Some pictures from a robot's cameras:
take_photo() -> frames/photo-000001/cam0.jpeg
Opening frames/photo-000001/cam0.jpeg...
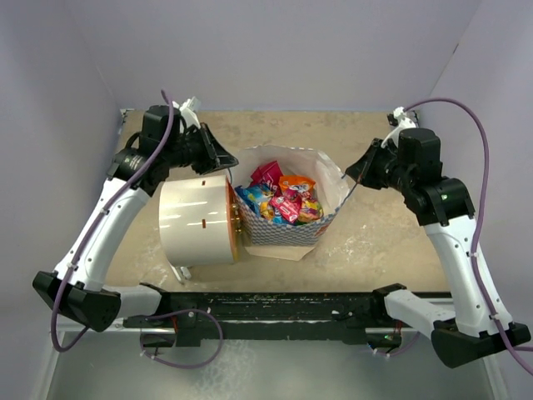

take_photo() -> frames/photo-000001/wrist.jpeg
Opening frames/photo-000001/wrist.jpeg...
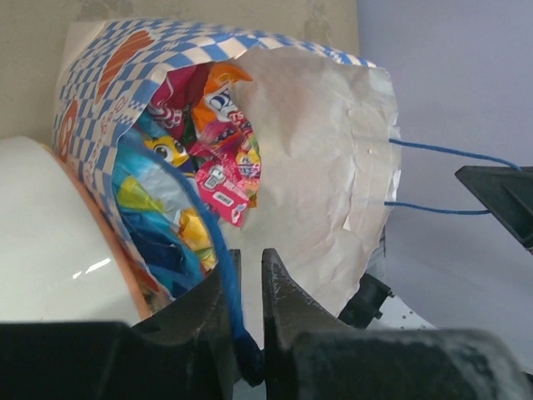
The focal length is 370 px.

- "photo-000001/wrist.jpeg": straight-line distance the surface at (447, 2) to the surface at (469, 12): 4.7cm
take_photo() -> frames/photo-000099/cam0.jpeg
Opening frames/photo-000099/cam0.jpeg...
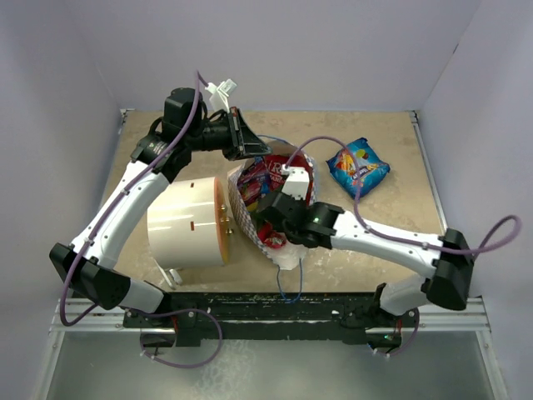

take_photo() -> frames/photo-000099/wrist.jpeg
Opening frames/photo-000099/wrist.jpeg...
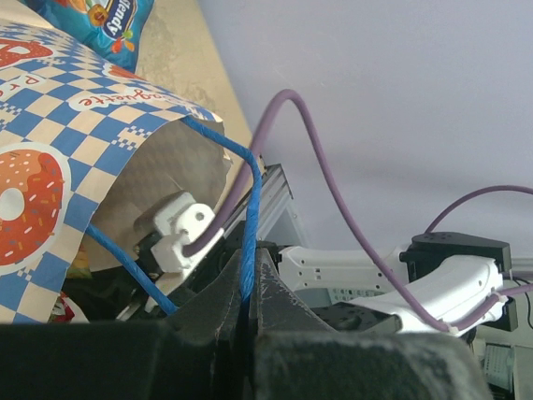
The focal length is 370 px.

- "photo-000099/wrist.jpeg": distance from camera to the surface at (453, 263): 38.6cm
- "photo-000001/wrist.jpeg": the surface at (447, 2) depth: 65.9cm
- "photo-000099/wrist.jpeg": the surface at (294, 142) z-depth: 82.2cm
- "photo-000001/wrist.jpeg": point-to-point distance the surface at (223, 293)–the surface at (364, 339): 6.8cm
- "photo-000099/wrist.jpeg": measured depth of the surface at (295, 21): 66.9cm
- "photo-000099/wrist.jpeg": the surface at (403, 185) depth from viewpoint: 76.4cm
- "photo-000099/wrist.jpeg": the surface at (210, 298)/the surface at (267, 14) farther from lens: The surface at (267, 14)
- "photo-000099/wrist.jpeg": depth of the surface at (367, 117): 71.5cm
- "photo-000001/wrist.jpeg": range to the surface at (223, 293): 9.7cm
